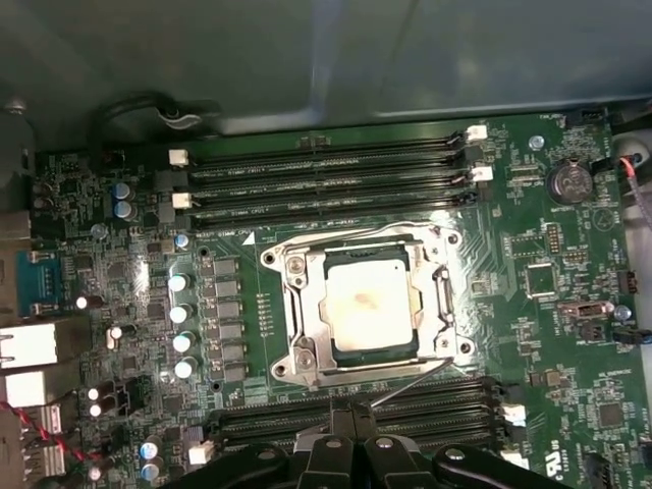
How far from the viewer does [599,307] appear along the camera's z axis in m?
0.198

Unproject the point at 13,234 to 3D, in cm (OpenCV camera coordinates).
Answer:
(-13.3, -0.6, 17.0)

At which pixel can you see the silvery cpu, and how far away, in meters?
(369,306), 0.195 meters

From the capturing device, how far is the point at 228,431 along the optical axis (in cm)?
19.1

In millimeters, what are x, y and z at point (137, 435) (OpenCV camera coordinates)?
(-92, 90, 193)

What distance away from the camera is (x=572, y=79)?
0.595ft

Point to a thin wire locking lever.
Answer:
(414,383)

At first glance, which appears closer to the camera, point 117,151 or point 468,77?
point 468,77

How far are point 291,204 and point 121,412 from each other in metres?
0.125

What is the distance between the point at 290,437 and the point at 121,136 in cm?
16.5

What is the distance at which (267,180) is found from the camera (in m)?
0.200

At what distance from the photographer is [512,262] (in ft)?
0.684

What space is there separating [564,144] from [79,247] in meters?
0.255

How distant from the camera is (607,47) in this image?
154mm

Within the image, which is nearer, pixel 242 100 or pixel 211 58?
pixel 211 58

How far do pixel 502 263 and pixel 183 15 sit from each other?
0.585 feet

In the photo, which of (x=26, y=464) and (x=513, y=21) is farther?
(x=26, y=464)

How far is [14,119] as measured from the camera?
0.151 meters

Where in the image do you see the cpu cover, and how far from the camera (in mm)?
(307,306), 195 mm

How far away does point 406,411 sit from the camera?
19.7 cm
